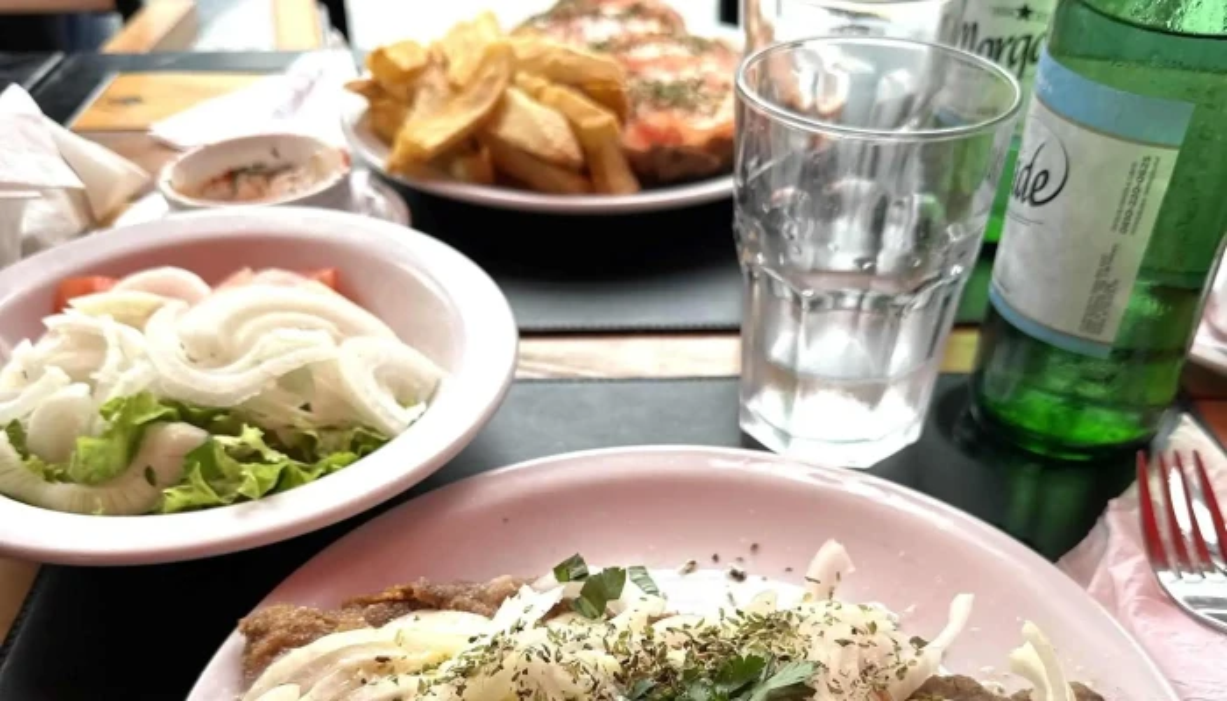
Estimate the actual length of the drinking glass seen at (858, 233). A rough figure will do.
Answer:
My estimate is 14 centimeters.
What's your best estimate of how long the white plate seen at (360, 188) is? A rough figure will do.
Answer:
I'd guess 12 centimeters.
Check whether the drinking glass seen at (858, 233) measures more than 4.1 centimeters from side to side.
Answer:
Yes
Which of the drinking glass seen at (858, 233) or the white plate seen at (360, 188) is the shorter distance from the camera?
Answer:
The drinking glass is the nearer one.
